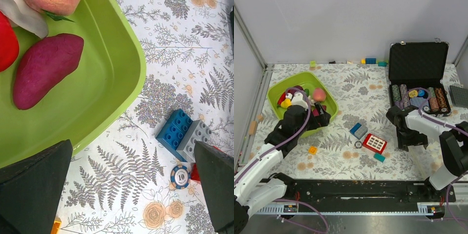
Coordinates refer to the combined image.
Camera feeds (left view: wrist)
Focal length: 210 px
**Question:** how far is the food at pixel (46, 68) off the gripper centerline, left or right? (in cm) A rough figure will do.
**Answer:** left: 10 centimetres

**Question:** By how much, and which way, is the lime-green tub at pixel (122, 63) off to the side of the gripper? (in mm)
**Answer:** left: 15 millimetres

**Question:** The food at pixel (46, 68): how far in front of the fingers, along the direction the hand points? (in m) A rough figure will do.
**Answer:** approx. 0.12 metres

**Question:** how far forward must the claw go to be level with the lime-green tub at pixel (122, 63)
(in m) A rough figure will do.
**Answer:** approx. 0.16 metres

